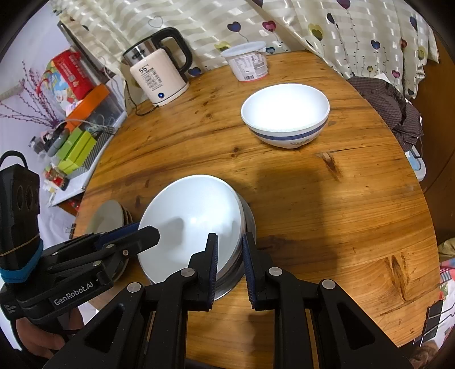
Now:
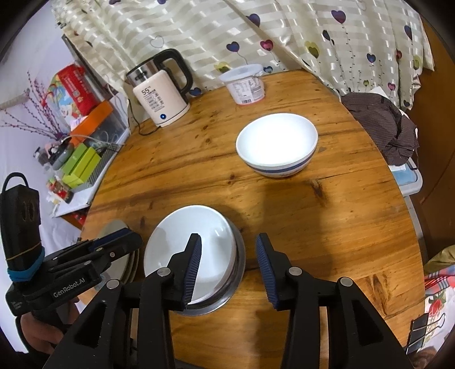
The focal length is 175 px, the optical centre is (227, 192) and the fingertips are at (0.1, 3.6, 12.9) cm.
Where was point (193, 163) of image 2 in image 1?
[193, 138]
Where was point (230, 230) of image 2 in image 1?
[239, 202]
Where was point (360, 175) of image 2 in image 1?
[373, 151]
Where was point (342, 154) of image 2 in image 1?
[352, 129]
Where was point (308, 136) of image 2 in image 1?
[319, 105]
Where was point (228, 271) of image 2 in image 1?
[235, 255]
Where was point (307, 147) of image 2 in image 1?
[318, 116]
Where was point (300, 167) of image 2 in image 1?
[311, 137]
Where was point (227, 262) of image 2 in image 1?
[234, 244]
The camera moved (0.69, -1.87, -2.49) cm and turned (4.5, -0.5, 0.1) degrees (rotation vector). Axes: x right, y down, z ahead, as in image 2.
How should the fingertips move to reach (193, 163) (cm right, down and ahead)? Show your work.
Match in image 1: (193, 138)
Lens distortion: too large to triangulate
Depth: about 35.0 cm
Right of the camera = (x - centre x) * depth / focal length = (193 - 227) * 35.0 / 175 = -6.8 cm
Down from the camera = (y - centre y) * depth / focal length = (163 - 192) * 35.0 / 175 = -5.8 cm
Offset = (right, down, depth) - fingertips = (-6.8, -5.8, 35.0) - (0.1, 3.6, 12.9) = (-6.9, -9.4, 22.1) cm
Between the fingers? no
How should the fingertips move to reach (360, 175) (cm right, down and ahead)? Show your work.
Match in image 1: (373, 151)
Lens distortion: too large to triangulate
Depth: about 19.8 cm
Right of the camera: about 19.3 cm
Down from the camera: about -2.5 cm
Offset = (right, down, depth) - fingertips = (19.3, -2.5, 19.8) - (0.1, 3.6, 12.9) = (19.2, -6.1, 6.9) cm
Between the fingers? no
